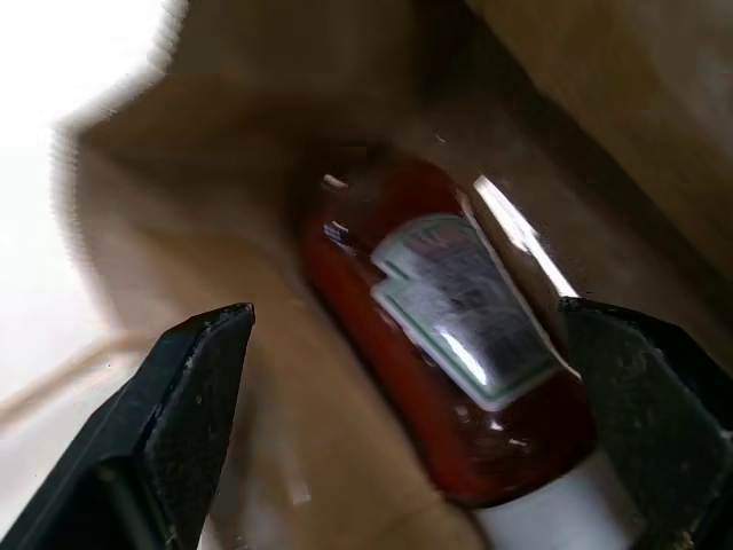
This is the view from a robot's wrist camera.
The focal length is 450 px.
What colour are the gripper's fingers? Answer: The gripper's fingers are black.
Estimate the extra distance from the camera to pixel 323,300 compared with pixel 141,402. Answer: Around 6.8 centimetres.
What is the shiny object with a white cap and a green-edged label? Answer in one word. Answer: Bottle
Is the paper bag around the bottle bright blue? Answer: No, the paper bag is brown.
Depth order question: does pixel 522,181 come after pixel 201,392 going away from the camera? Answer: Yes.
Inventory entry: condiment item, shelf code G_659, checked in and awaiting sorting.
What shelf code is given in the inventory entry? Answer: Shelf code G_659
